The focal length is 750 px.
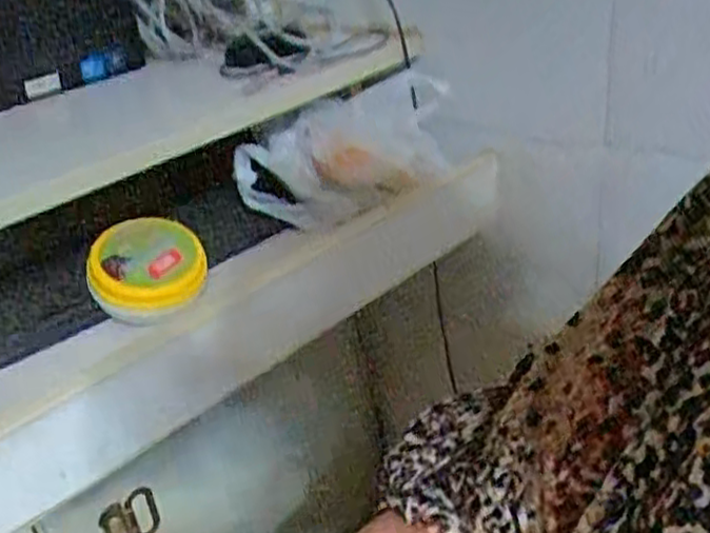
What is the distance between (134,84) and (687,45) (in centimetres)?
54.5

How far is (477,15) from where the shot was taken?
71.3 centimetres

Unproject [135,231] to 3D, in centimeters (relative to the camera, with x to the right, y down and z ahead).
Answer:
(-18.1, -2.9, 62.2)

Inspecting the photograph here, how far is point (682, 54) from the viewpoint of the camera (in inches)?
27.50

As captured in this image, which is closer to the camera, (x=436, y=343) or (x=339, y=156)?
(x=339, y=156)

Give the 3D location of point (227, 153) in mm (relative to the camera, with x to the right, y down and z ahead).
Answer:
(-111, -98, 653)

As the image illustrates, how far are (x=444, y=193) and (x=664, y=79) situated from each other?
23.4 cm

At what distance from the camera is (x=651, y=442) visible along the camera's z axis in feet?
0.79

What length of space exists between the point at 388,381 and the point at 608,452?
639 mm

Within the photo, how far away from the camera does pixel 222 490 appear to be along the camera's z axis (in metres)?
0.88

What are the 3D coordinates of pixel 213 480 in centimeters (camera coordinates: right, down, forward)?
(-16.2, 24.5, 86.3)

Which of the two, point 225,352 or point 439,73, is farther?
point 439,73

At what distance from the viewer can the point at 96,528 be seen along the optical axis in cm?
78.0

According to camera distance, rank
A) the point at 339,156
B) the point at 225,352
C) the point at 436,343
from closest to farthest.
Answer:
1. the point at 225,352
2. the point at 339,156
3. the point at 436,343

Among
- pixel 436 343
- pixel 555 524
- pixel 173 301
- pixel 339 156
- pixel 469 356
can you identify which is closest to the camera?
pixel 555 524

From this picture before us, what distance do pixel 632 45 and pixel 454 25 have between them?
162mm

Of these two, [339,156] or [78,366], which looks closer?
[78,366]

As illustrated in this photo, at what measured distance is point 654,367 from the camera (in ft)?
0.86

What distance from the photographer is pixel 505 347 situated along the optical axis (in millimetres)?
779

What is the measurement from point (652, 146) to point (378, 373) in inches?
15.35

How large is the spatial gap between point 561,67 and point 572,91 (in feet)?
0.08

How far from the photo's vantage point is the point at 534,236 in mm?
740

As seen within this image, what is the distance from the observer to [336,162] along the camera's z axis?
66.3 cm
